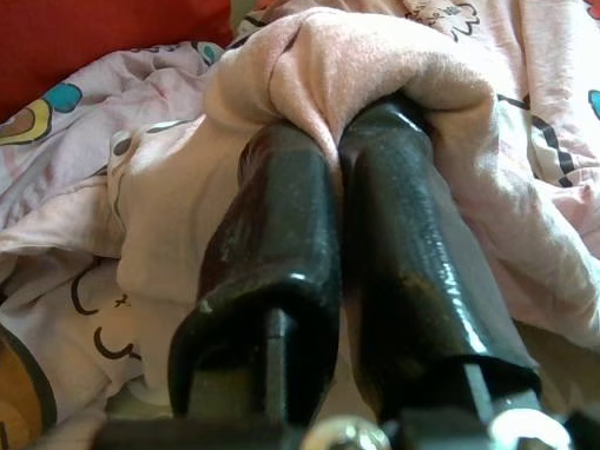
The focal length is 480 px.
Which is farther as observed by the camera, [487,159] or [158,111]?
[158,111]

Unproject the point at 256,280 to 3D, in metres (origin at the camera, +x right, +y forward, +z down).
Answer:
(-0.007, 0.074, 0.009)

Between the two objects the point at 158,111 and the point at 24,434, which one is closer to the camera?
the point at 24,434

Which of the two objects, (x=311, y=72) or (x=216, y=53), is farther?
(x=216, y=53)

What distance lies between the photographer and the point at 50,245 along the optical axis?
314mm

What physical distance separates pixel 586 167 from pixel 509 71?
0.17 metres

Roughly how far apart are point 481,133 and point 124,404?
34.3 cm

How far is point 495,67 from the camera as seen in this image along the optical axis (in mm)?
510

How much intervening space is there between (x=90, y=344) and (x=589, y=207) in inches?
14.46

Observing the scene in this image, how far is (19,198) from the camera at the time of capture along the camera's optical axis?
39.3 cm

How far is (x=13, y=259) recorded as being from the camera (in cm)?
31.0

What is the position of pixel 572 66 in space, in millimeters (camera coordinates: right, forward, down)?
(296, 488, -172)

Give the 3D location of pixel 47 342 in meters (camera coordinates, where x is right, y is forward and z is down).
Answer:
(-0.169, 0.321, 0.078)

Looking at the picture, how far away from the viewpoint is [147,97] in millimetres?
519

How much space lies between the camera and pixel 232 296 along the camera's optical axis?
0.07m

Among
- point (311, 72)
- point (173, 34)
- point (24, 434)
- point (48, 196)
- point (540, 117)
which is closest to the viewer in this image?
point (311, 72)

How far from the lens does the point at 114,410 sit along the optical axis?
0.35 meters

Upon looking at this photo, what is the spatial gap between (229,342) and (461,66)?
68 millimetres

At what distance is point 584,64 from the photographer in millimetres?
494

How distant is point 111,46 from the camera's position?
20.74 inches

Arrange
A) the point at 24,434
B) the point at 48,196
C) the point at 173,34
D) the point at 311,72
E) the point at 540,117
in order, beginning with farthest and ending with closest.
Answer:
the point at 173,34 > the point at 540,117 > the point at 48,196 > the point at 24,434 > the point at 311,72

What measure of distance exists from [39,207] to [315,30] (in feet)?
1.02

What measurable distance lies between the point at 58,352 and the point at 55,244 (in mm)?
73
